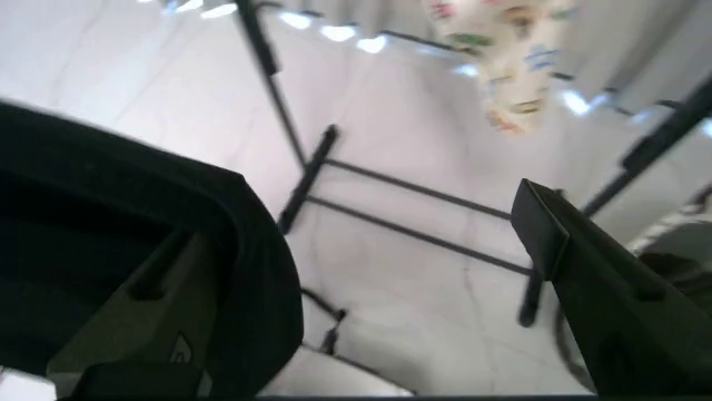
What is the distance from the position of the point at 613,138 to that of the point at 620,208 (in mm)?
243

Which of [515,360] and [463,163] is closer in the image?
[515,360]

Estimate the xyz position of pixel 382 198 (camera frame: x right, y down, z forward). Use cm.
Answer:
(9.0, 0.7, 114.4)

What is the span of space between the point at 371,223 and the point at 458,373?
474 millimetres

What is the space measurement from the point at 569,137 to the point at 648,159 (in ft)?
2.15

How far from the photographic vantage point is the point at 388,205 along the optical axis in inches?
44.58

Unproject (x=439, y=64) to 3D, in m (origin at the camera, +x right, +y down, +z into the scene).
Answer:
(0.325, -0.498, 1.357)

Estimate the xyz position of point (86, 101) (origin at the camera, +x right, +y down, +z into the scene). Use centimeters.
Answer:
(-108.7, -38.1, 144.6)

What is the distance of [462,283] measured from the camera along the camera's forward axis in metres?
1.01

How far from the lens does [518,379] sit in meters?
0.89

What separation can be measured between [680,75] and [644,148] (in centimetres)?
60.4

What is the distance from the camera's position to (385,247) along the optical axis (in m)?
1.07

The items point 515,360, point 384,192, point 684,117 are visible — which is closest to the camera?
point 684,117

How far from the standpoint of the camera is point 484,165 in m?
1.16

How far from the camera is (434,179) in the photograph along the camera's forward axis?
1155 millimetres

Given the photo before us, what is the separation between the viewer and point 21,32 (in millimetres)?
1669

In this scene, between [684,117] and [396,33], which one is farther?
[396,33]

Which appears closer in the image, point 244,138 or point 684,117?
point 684,117

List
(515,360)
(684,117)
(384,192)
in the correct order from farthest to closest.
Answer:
(384,192)
(515,360)
(684,117)

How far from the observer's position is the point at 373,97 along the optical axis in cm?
132.3

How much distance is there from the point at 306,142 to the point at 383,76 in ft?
1.29

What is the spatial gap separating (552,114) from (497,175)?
30.6 cm

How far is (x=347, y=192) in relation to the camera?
1166 millimetres
